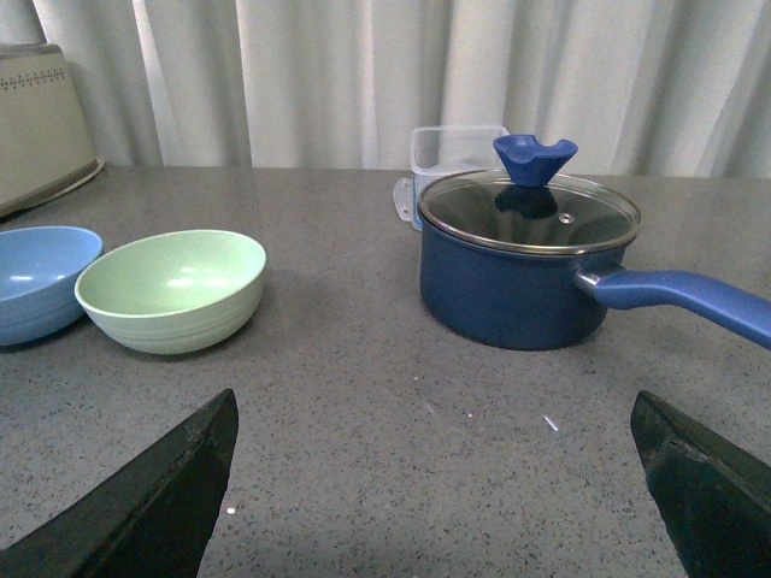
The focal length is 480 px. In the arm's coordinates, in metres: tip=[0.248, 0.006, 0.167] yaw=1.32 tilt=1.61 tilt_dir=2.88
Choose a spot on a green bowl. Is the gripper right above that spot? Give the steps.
Green bowl: at (175, 290)
Where the gripper would land: below the picture
Offset right in the picture ≈ -0.195 m
Offset up in the picture ≈ 0.295 m
Picture right, in the arm's axes = (cos(yaw), sin(yaw)) = (cos(1.32), sin(1.32)) = (0.248, 0.969)
Picture up, in the arm's axes = (-sin(yaw), cos(yaw)) = (-0.969, 0.248)
Move = offset right × picture right + offset up × picture up = -0.195 × (0.248, 0.969) + 0.295 × (-0.969, 0.248) = (-0.334, -0.116) m
New position = tip + move = (0.248, 0.006) + (-0.334, -0.116) = (-0.086, -0.110) m
Length of the move = √((-0.334)² + (-0.116)²) = 0.354 m
Lined up (within 0.02 m)? 0.354 ≥ 0.02, so no
